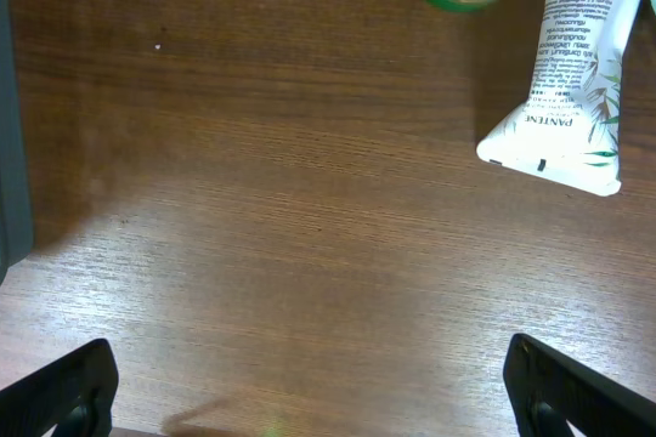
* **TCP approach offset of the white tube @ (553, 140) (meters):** 0.131
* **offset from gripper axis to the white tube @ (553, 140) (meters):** 0.126 right, then 0.019 up
